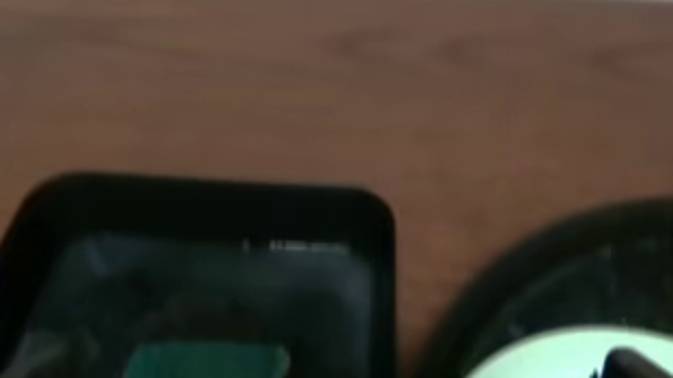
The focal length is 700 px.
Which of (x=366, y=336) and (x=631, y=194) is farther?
(x=631, y=194)

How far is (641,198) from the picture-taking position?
0.416m

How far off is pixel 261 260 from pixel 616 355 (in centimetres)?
29.5

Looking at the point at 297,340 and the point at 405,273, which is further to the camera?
the point at 405,273

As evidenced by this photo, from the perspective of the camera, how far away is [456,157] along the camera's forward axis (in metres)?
0.439

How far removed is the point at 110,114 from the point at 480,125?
24.6 cm

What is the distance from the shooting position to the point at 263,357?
0.988 ft

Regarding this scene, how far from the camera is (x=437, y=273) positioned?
376 mm

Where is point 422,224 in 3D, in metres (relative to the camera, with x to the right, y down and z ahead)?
(0.049, 0.019, 0.399)

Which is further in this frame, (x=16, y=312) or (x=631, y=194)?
(x=631, y=194)

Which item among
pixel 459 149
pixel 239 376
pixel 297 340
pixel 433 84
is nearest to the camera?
pixel 239 376

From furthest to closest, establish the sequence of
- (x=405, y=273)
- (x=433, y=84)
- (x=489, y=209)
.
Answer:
1. (x=433, y=84)
2. (x=489, y=209)
3. (x=405, y=273)

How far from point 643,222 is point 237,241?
22.5 cm

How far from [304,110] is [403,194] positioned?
9.8 cm

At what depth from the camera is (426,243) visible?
0.390 m

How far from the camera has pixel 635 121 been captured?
46.8cm

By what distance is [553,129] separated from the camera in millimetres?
459

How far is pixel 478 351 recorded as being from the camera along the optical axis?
33.6cm

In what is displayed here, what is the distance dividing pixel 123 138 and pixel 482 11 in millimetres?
305

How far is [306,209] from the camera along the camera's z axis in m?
0.369

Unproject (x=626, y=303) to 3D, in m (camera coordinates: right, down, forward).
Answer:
(0.147, 0.058, 0.357)

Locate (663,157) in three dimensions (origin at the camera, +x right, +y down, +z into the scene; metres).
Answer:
(0.209, -0.020, 0.442)

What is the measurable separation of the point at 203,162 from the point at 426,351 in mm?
183
